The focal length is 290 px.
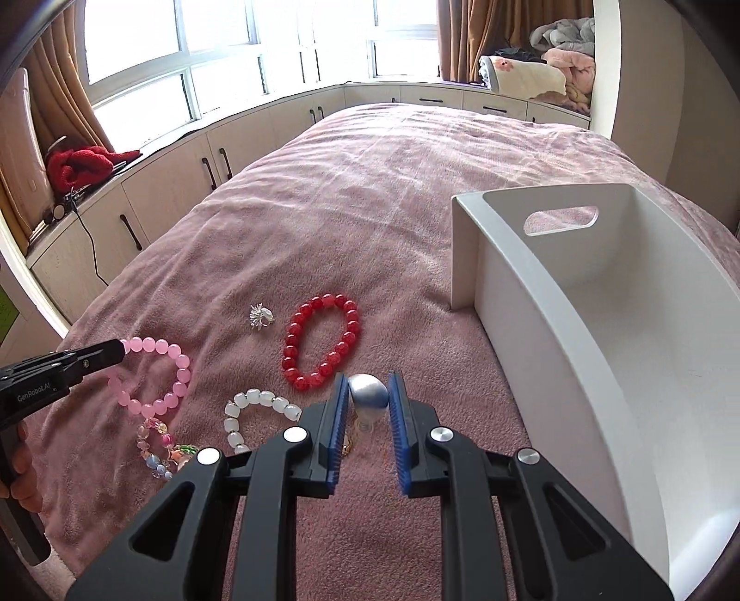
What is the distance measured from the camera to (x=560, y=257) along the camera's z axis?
19.0cm

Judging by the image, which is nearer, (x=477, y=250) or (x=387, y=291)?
(x=477, y=250)

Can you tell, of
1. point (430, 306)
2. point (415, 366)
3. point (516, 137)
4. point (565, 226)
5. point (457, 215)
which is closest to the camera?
point (457, 215)

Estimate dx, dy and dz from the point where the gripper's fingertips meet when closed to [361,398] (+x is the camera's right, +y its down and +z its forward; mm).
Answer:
(-4, 2, -15)

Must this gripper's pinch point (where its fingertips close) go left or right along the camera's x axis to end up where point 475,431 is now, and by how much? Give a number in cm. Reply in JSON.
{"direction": "right", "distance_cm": 6.1}

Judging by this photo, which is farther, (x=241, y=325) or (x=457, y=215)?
(x=241, y=325)

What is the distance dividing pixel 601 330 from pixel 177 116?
6.106ft

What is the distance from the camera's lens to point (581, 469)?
0.077 meters

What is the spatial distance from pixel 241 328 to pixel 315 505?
142 millimetres

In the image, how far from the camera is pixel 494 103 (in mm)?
1119

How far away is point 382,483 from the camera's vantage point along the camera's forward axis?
0.437 ft

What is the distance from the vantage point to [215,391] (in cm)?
17.6

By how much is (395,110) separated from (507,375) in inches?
26.32

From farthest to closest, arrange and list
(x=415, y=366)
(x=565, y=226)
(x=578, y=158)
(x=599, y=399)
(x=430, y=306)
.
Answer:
(x=578, y=158) > (x=565, y=226) > (x=430, y=306) > (x=415, y=366) > (x=599, y=399)

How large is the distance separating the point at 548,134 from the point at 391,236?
515mm

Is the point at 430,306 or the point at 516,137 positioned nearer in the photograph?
the point at 430,306

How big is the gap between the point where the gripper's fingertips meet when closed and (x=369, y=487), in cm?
6.1

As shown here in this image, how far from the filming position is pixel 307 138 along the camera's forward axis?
1.704ft

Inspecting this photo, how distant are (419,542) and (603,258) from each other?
0.264m

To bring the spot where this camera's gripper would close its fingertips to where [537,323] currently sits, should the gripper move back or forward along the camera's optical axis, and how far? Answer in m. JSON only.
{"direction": "back", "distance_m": 0.023}

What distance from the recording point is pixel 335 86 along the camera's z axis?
125.4 centimetres

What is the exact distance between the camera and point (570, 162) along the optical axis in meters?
0.361

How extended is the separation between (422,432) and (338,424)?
2.6cm

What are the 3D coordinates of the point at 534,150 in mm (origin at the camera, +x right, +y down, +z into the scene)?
(310, -295, 409)

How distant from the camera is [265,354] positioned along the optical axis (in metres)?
0.195

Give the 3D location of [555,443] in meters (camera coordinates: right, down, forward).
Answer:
(0.088, 0.065, 0.103)

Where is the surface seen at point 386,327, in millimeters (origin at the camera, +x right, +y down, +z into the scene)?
(12, 14, 200)
